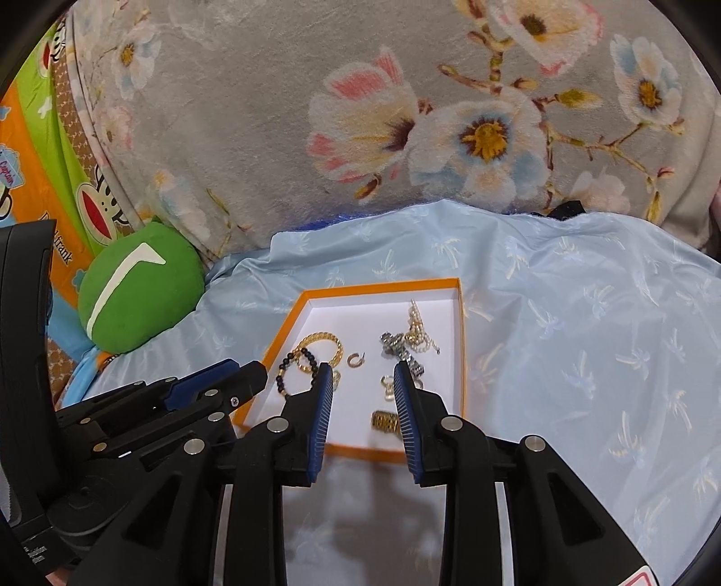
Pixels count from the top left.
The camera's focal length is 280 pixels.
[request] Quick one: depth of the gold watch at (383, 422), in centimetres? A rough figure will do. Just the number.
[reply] 22
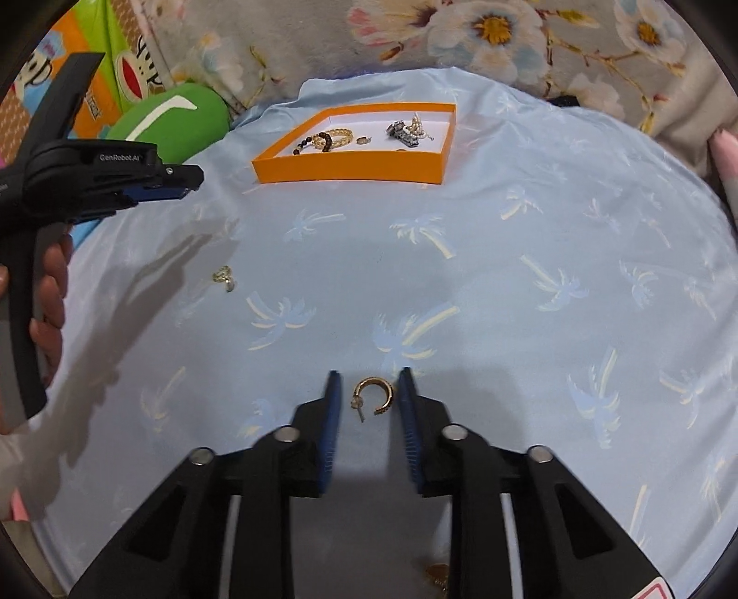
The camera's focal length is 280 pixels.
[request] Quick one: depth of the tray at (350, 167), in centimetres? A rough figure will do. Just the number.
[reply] 25
